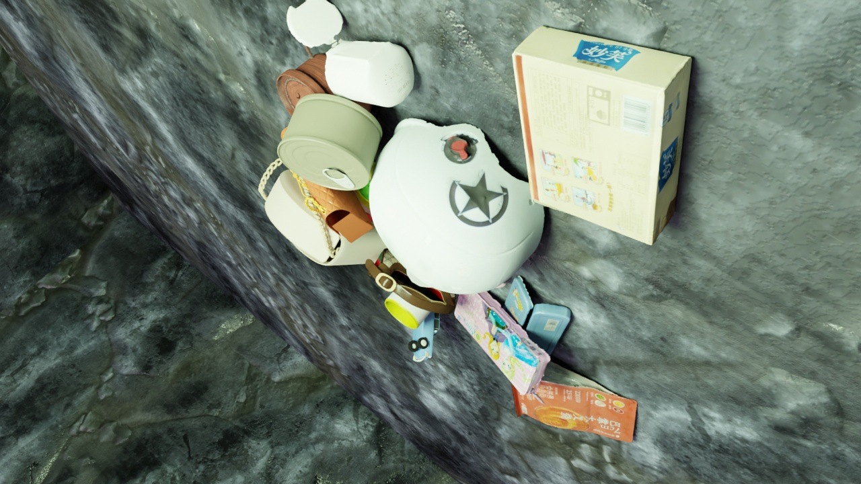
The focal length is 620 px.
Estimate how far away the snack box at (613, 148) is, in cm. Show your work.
Edge pixels: (602, 38), (602, 227)
Physical size ≈ 19.2 cm
Size in the image = 227 − 38 = 189 px
Depth = focal length × physical size ÷ size in the image = 620 × 19.2 ÷ 189 = 63.0 cm
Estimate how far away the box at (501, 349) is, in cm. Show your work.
Edge pixels: (458, 295), (537, 387)
Physical size ≈ 21.2 cm
Size in the image = √((537 − 458)² + (387 − 295)²) = 121 px
Depth = focal length × physical size ÷ size in the image = 620 × 21.2 ÷ 121 = 108.6 cm
